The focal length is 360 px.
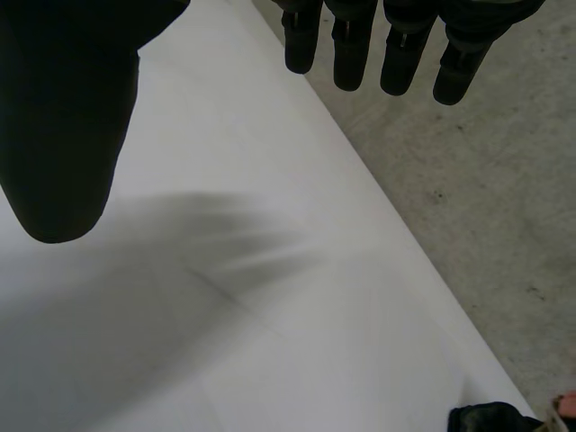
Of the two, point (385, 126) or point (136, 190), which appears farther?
point (385, 126)

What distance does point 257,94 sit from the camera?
18.10 inches

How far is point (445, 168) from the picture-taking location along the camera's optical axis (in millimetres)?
610

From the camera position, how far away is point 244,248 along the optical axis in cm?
25.3

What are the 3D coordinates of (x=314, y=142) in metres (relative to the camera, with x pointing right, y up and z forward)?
(0.043, 0.103, 0.519)

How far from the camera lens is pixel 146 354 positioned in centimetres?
15.7

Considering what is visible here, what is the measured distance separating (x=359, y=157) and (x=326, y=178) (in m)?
0.256

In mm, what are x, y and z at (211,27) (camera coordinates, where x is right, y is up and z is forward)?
(-100, 255, 484)

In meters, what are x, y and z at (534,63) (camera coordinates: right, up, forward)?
(0.381, 0.229, 0.536)

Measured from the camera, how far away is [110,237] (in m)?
0.178

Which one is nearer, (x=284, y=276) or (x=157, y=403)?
(x=157, y=403)

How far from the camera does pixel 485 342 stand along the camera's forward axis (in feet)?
1.922

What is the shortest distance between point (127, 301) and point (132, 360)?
2.7cm

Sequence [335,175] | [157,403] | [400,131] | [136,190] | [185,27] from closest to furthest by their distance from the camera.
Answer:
1. [157,403]
2. [136,190]
3. [185,27]
4. [335,175]
5. [400,131]

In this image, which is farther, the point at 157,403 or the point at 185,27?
the point at 185,27

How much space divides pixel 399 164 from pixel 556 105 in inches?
9.61

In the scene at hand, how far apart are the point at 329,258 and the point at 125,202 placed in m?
0.198

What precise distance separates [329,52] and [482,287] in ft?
1.719

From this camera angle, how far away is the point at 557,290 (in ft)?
1.744

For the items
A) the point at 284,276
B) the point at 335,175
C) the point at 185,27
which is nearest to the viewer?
the point at 284,276

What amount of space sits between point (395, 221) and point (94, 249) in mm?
516

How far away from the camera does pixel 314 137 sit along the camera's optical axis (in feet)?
1.756

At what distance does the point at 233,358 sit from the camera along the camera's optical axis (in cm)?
19.0
